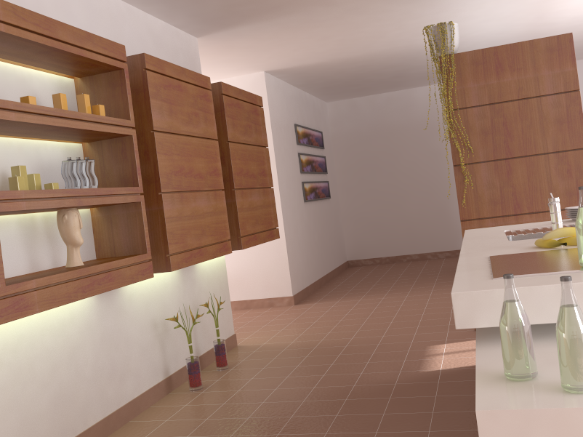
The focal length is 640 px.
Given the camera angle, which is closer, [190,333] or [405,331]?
[190,333]

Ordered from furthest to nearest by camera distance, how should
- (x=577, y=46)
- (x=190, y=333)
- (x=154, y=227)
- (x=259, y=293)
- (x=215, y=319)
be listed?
(x=577, y=46) → (x=259, y=293) → (x=215, y=319) → (x=190, y=333) → (x=154, y=227)

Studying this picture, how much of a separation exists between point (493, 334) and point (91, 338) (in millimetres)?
2228

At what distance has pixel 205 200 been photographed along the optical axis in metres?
4.04

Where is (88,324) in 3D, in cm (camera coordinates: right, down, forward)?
(-105, 55, 336)

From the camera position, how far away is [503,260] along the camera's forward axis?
222 centimetres

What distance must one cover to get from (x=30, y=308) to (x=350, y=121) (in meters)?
7.61

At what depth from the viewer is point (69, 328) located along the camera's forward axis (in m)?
3.21

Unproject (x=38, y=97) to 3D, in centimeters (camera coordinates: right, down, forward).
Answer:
(-120, -58, 305)

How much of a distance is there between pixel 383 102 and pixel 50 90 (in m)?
6.86

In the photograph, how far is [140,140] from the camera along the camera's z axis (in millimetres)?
3514

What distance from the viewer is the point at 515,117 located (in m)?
4.51

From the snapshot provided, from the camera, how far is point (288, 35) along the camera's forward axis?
17.8ft

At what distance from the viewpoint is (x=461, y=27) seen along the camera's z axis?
233 inches

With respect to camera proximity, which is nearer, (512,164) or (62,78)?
(62,78)

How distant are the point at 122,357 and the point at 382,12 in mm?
3284

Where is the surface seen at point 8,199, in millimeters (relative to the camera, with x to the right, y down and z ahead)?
(-1036, -70, 2358)

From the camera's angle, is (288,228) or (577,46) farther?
(577,46)

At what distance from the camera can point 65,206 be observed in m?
2.67

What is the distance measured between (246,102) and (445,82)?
4.96 ft

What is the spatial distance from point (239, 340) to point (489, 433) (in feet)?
14.0

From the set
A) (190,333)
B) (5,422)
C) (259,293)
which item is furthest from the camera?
(259,293)

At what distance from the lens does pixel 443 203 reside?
9.28 m
